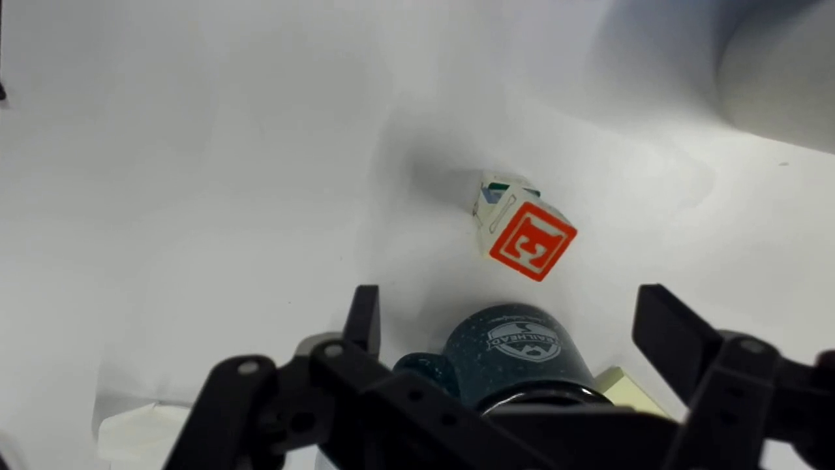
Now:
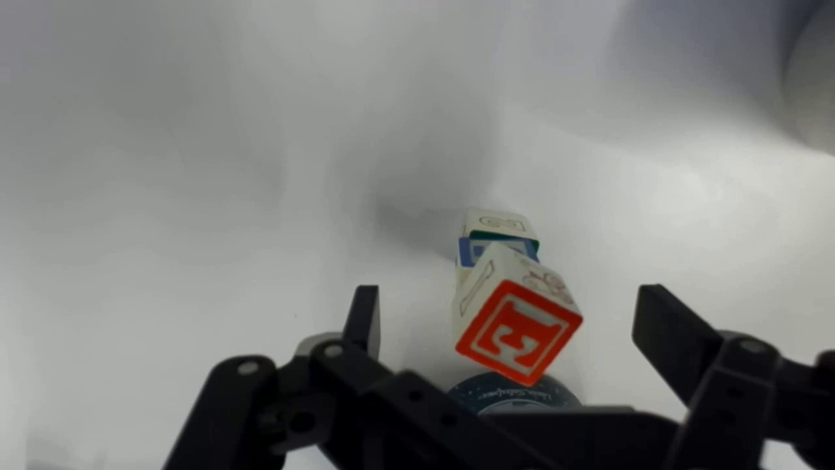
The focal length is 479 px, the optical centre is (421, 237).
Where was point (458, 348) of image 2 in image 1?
[491, 253]
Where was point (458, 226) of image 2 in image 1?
[475, 182]
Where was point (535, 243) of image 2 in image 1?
[537, 192]
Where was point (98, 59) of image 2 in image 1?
[201, 44]
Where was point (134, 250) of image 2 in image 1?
[212, 200]
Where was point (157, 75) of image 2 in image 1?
[247, 58]
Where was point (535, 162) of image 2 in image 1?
[536, 135]
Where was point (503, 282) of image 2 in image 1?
[524, 204]
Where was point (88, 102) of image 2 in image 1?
[188, 77]
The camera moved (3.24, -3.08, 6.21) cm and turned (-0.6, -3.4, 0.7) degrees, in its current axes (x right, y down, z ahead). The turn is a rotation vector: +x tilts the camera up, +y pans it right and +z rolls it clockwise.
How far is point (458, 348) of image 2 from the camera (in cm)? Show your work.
In image 1: (491, 253)
Lens distortion: small
Corrected for the turn = (491, 253) rotated by (0.6, 3.4, -0.7) degrees = (520, 247)
Disparity in y = 247 − 348 = -101 px
Pixels from centre = 247 − 237 = 10 px
Depth = (focal length × move down − pixels from centre × move ahead) / disparity = (479 × (-3.08) − 10 × 6.21) / (-101) = (-1475.32 − 62.1) / (-101) = -1537.42 / (-101) = 15.2 cm
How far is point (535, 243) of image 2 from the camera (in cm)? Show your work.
In image 1: (537, 192)
Lens distortion: small
Corrected for the turn = (537, 192) rotated by (0.6, 3.4, -0.7) degrees = (567, 185)
Disparity in y = 185 − 243 = -58 px
Pixels from centre = 185 − 237 = -52 px
Depth = (focal length × move down − pixels from centre × move ahead) / disparity = (479 × (-3.08) − (-52) × 6.21) / (-58) = (-1475.32 − (-322.92)) / (-58) = -1152.4 / (-58) = 19.9 cm
